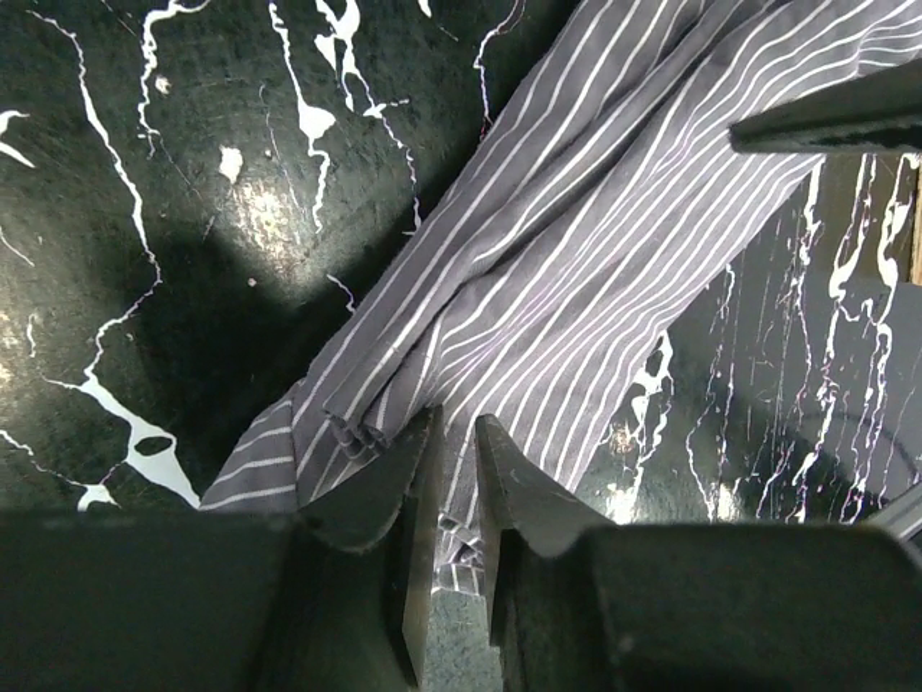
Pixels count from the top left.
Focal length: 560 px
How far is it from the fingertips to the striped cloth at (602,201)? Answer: 67 millimeters
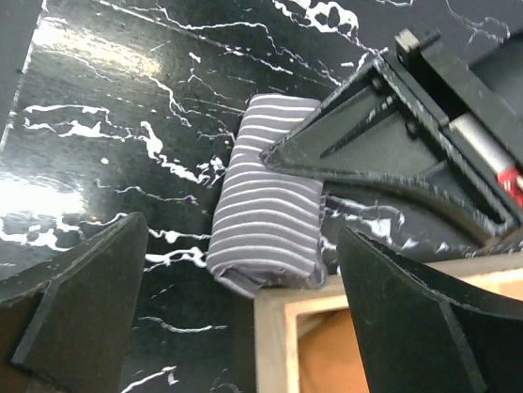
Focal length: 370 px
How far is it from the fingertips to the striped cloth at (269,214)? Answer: 45 millimeters
